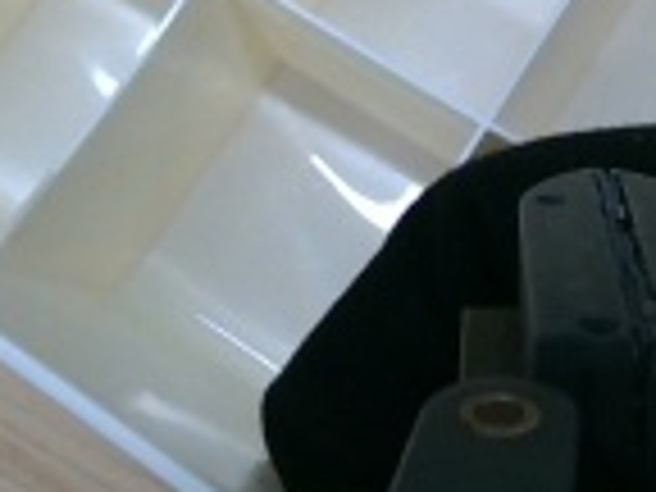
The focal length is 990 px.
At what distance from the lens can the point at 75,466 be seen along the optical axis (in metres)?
0.217

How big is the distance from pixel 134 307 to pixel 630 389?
150 millimetres

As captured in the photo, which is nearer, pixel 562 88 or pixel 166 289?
pixel 562 88

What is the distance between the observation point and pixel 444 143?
0.631 feet

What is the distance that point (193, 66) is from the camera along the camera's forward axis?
0.189m

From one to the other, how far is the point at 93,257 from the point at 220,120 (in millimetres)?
37

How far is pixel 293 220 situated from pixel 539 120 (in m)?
0.056

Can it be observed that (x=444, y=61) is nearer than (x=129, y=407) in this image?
No

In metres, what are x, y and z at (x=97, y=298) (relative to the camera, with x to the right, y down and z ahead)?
(-0.043, 0.010, 0.207)

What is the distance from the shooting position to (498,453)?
6.6cm

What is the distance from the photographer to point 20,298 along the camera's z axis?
0.170 meters

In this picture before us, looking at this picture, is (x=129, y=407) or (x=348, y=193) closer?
(x=129, y=407)

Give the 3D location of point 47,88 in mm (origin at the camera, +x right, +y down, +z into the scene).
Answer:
(-60, -35, 231)

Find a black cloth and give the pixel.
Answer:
(407,307)

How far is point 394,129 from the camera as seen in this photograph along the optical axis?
0.688 ft

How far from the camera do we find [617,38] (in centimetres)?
20.4

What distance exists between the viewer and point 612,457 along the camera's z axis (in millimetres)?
78

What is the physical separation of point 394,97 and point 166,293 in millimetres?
66
